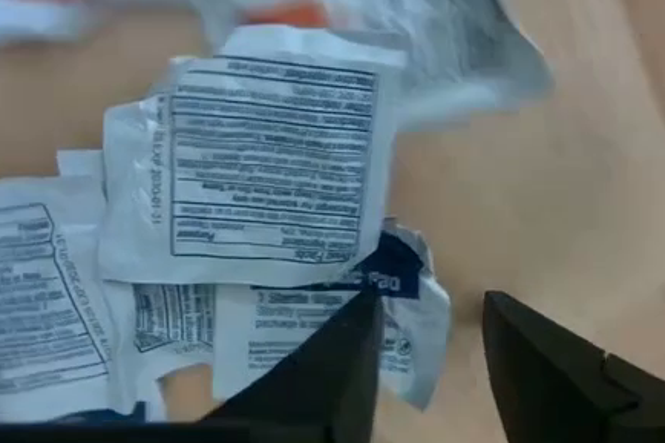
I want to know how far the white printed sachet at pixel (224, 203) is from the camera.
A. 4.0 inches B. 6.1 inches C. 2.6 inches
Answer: A
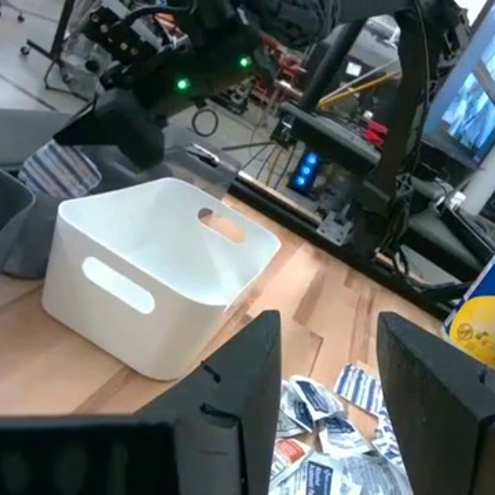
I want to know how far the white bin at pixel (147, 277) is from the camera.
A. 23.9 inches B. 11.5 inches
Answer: B
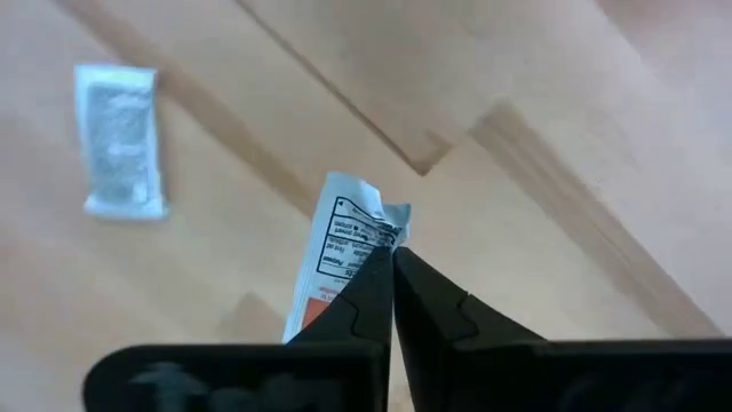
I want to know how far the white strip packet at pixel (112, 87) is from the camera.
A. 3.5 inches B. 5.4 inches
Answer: B
